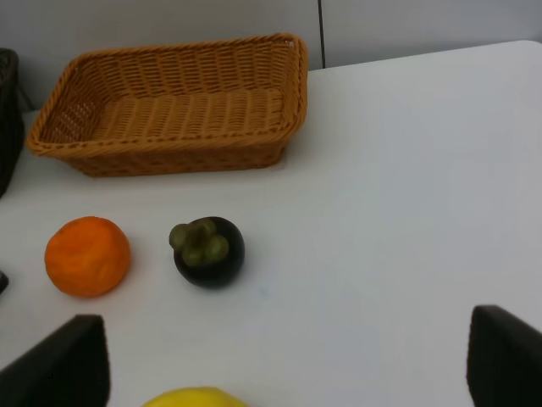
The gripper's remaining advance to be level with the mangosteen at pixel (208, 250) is 28 centimeters.
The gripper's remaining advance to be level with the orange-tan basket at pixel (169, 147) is 39 centimeters.
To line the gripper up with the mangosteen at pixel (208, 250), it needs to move 5 centimeters to the left.
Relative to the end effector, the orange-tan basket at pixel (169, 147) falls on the left.
